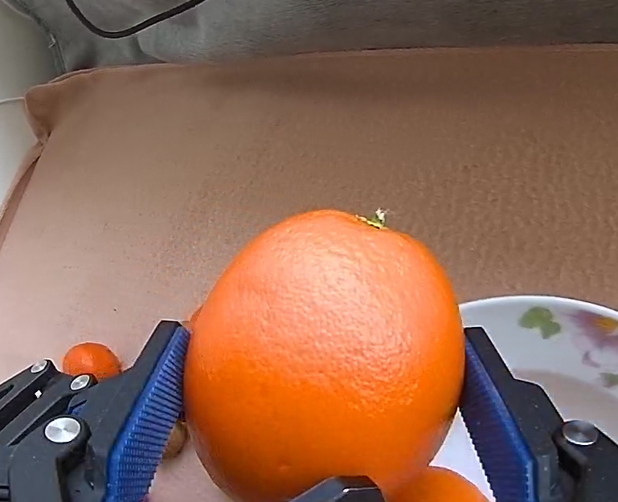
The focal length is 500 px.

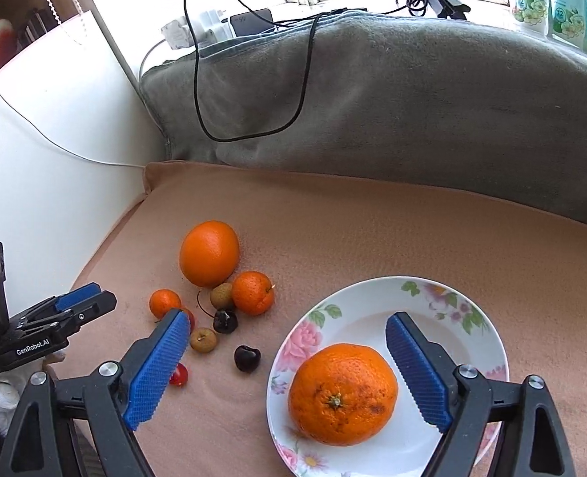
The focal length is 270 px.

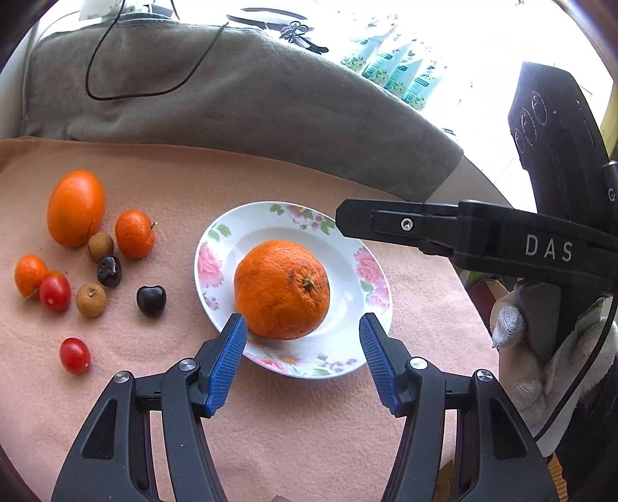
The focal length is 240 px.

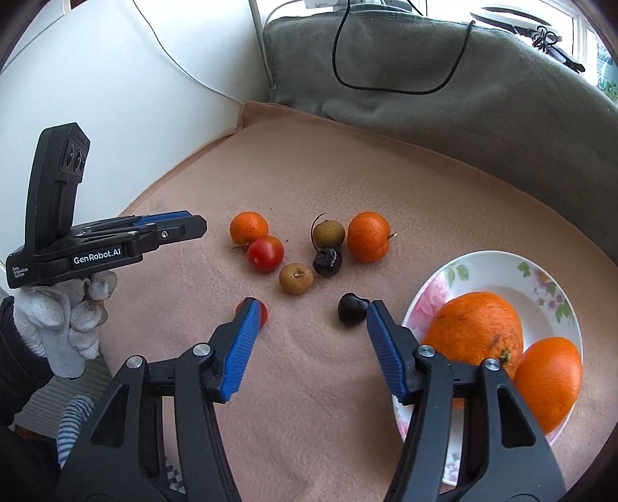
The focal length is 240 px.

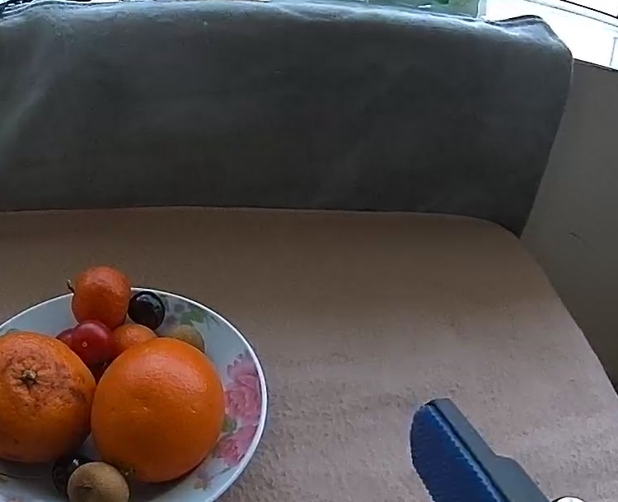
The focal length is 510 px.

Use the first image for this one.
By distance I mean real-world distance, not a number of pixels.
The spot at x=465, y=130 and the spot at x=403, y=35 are 5.5 cm apart.
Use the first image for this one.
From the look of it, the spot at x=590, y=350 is 14.9 cm from the camera.
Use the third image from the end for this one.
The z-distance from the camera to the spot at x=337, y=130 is 31.6 cm.
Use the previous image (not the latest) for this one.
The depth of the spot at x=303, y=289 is 18.3 cm.
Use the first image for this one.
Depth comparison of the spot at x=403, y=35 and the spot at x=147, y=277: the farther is the spot at x=147, y=277.
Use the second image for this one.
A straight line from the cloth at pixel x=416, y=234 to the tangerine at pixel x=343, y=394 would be 18.1 cm long.
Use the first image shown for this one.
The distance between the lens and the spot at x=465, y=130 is 22.4 cm.
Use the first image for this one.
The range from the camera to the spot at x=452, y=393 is 10.0 cm.
